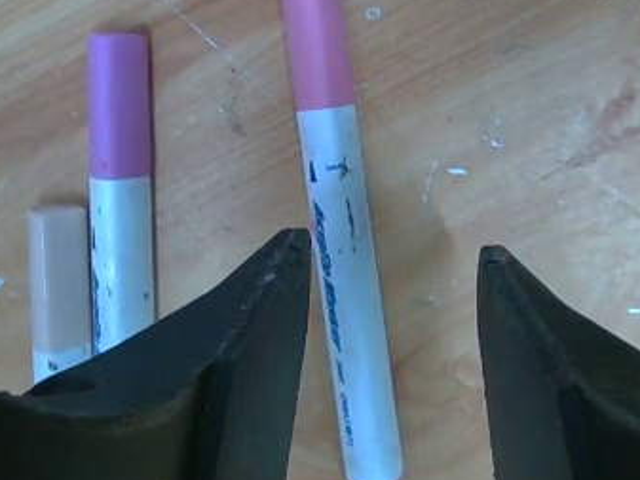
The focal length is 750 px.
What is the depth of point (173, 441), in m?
0.062
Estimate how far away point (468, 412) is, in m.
0.176
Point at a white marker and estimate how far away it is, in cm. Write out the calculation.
Pixel: (120, 63)
Edges: (89, 192), (150, 191)
Apparent span = √((150 - 89)² + (192 - 191)²) = 61 px
True span ≈ 1.2 cm
Depth = focal length × true span / apparent span = 750 × 1.2 / 61 = 14.8 cm
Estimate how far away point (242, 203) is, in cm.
16.7
